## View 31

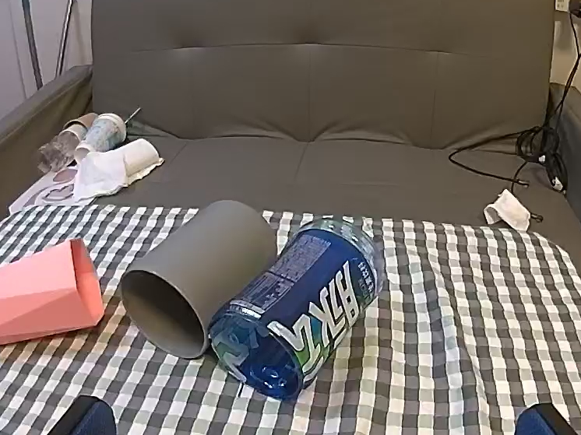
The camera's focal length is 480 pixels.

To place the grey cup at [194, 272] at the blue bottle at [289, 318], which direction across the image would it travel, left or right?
Right.

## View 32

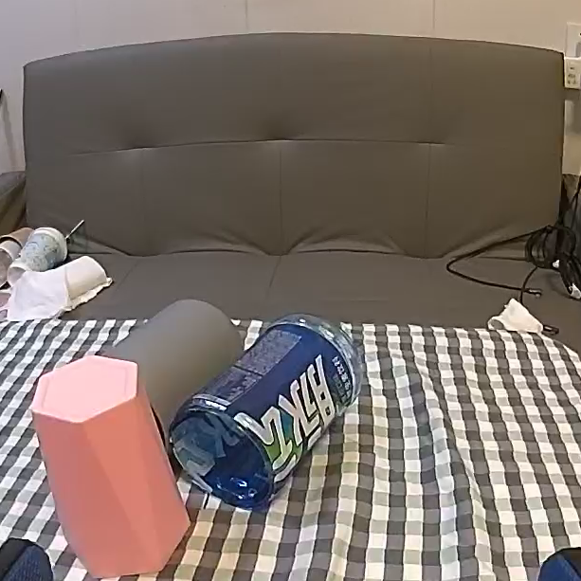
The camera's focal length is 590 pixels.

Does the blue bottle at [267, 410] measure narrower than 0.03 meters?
No.

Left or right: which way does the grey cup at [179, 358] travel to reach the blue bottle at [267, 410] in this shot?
Right.

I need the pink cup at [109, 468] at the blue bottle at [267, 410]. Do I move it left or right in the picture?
Right.

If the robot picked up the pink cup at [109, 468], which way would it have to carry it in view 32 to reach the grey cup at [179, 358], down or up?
Up.

